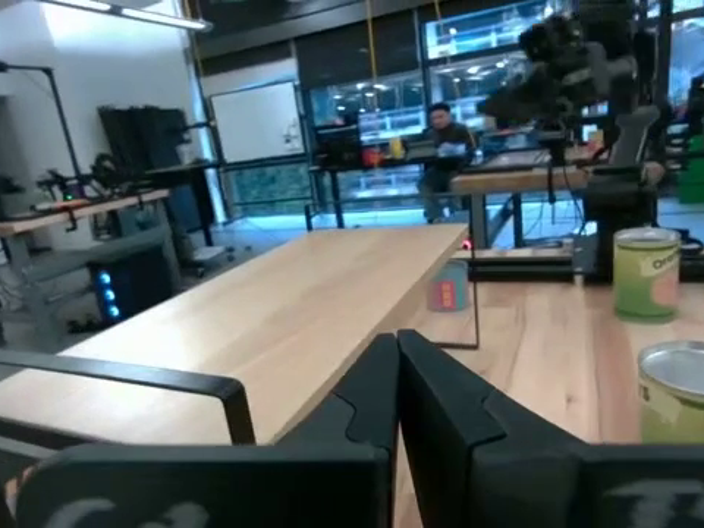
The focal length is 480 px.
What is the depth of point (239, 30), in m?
4.697
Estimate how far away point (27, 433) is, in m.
0.226
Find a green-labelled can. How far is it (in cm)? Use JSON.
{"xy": [646, 266], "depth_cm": 53.6}
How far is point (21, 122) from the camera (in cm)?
392.3
